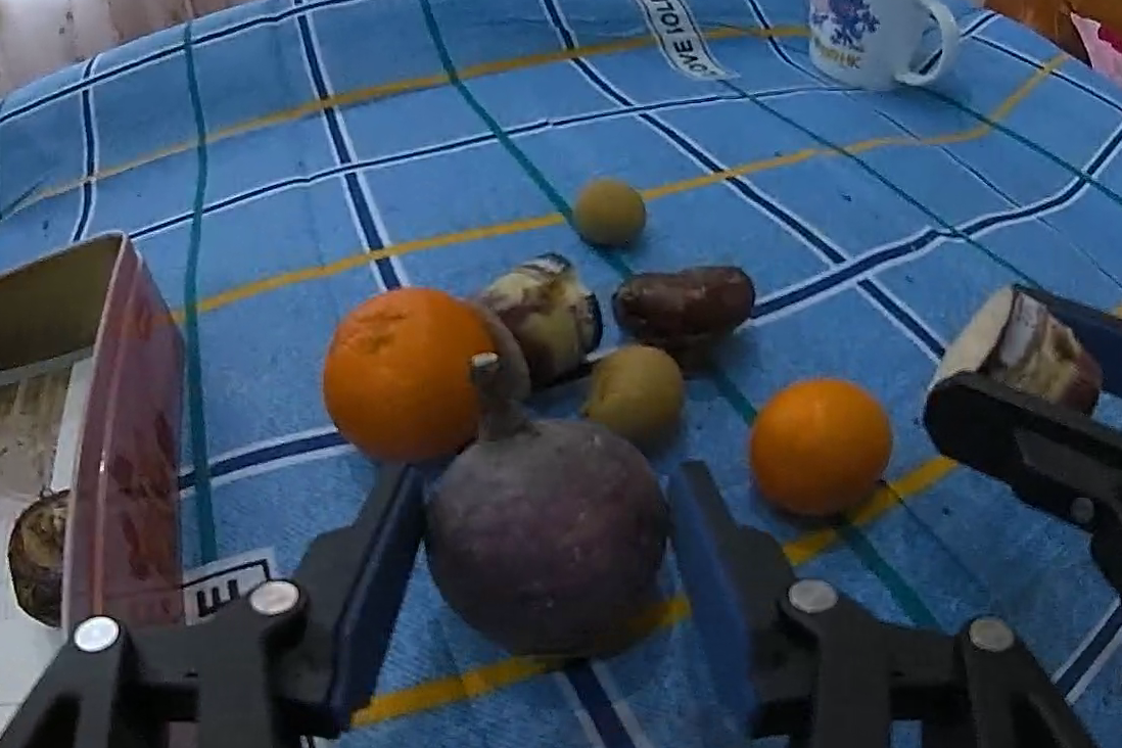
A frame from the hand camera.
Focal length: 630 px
<question>Of the statements the white mug is nearer or the brown date is nearer, regarding closeness to the lens, which one holds?</question>
<answer>the brown date is nearer</answer>
<question>If the white mug gets picked up only if it is not farther from the camera than the brown date, does the white mug get picked up?</question>
<answer>no</answer>
<question>Claim one: the white mug is longer than the brown date. Claim two: the white mug is shorter than the brown date. Which one can be accepted, claim one or claim two?</question>
<answer>claim one</answer>
<question>From the camera's view, which way should the brown date be slid if it is meant to get closer to the white mug sideways: left or right?</question>
<answer>right</answer>
<question>If the image's left-right axis were kept as is, which side of the brown date would the white mug be on: right or left?</question>
<answer>right</answer>
<question>In a Cartesian frame with y pointing up over the image, would subtracting the y of the white mug from the y of the brown date give a negative or positive number?</question>
<answer>negative</answer>
